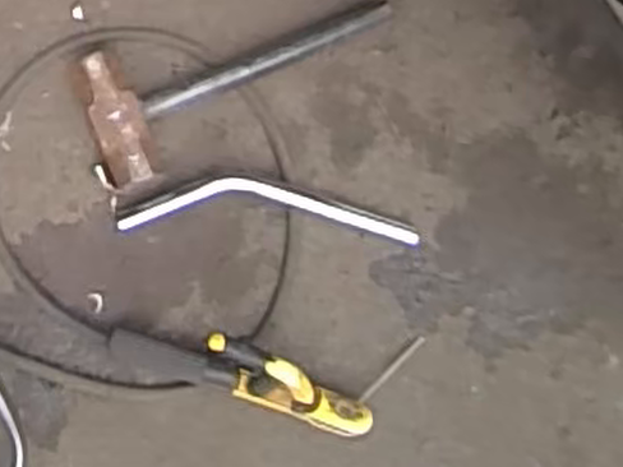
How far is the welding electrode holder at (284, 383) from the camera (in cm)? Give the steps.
Endpoints: (106, 341), (415, 349)
True size ≈ 28.8 cm
Size in pixels = √((415 - 106)² + (349 - 341)²) = 309 px
Focal length ≈ 990 px
Distance = focal length × true size / size in pixels = 990 × 28.8 / 309 = 92.3 cm
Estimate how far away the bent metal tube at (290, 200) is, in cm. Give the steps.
Endpoints: (114, 212), (416, 229)
True size ≈ 30.2 cm
Size in pixels = √((416 - 114)² + (229 - 212)²) = 302 px
Distance = focal length × true size / size in pixels = 990 × 30.2 / 302 = 99.0 cm
